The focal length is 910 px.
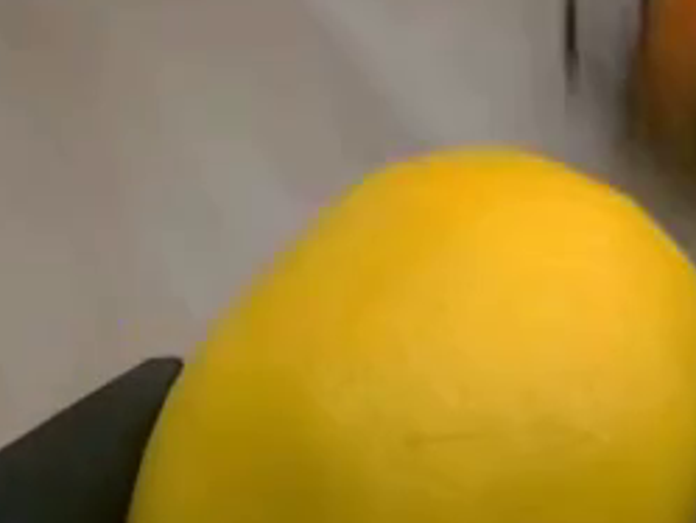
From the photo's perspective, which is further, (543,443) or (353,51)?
(353,51)

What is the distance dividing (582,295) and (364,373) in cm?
2.0

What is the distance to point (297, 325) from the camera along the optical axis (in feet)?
0.26

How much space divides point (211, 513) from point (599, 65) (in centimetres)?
23.2

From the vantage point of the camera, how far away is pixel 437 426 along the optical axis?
7.0cm

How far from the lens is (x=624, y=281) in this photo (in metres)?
0.08

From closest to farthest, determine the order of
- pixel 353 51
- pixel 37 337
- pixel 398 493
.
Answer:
pixel 398 493
pixel 37 337
pixel 353 51

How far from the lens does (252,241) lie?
26.5 centimetres

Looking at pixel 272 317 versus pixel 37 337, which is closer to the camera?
pixel 272 317

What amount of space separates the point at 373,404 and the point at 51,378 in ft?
0.67

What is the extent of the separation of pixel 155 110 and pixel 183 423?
21.5 cm

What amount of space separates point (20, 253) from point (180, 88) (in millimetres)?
70

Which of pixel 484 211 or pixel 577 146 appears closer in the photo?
pixel 484 211

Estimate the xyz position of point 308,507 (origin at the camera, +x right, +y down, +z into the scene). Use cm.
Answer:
(-0.3, 1.9, 7.1)

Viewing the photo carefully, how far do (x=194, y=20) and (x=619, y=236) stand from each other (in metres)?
0.23

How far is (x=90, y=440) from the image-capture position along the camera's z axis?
81 millimetres

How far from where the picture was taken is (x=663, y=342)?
78 millimetres

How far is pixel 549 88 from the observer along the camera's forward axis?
0.27 m

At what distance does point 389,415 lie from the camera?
0.07 meters

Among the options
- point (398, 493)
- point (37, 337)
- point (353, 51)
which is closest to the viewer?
point (398, 493)

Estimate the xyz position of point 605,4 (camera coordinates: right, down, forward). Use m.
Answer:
(0.080, -0.080, 0.280)

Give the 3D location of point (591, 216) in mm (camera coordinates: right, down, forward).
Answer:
(22, -4, 82)

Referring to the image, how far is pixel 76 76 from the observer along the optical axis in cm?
28.8
